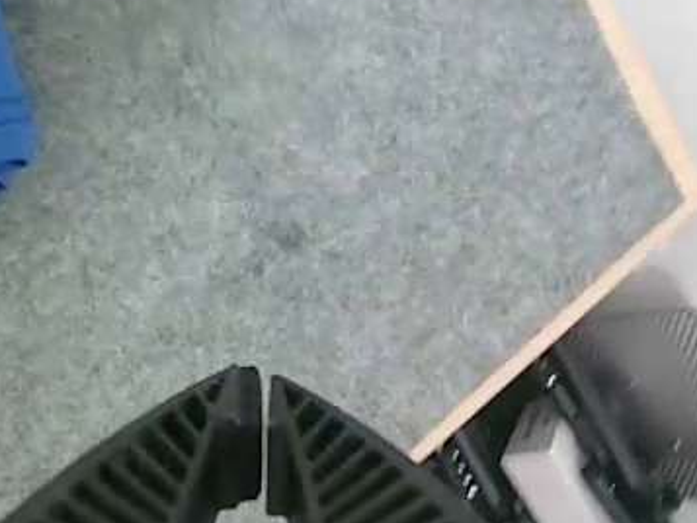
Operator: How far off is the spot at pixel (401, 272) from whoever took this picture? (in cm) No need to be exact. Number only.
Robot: 37
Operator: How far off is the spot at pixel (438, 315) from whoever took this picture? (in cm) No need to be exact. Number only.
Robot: 37
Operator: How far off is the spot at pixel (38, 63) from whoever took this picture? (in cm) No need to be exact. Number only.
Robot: 30
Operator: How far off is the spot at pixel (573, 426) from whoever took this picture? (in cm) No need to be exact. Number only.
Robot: 101
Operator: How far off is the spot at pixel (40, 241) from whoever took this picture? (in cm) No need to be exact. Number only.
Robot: 30
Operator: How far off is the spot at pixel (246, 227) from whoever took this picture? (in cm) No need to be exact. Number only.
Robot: 34
